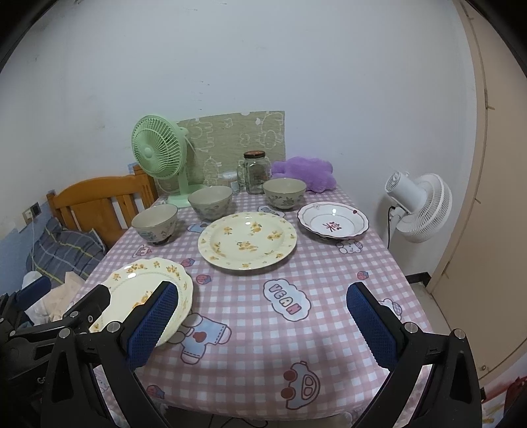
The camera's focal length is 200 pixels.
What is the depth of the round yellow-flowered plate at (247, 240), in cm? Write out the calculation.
Physical size ≈ 20.4 cm
Opposite edges: (198, 244), (296, 237)
Apparent size = √((296 - 198)² + (244 - 237)²) = 98 px
Depth = focal length · physical size / apparent size = 200 · 20.4 / 98 = 41.6 cm
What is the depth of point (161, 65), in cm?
52.6
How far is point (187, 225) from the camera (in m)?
0.541
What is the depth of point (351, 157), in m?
0.715
